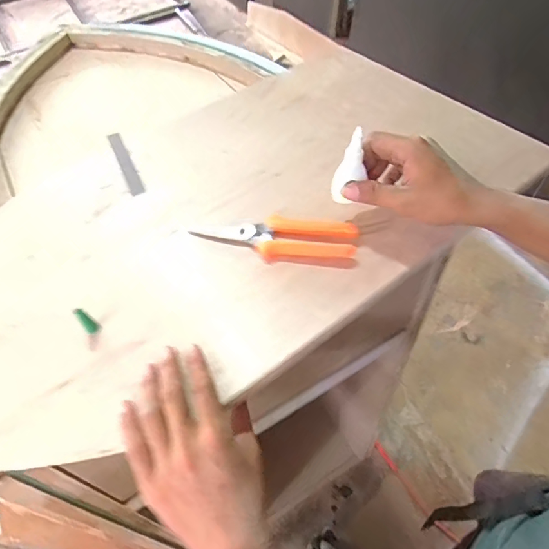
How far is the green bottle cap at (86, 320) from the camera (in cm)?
39.4
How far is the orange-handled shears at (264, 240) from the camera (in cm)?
45.5
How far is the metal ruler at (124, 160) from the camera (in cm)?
57.0
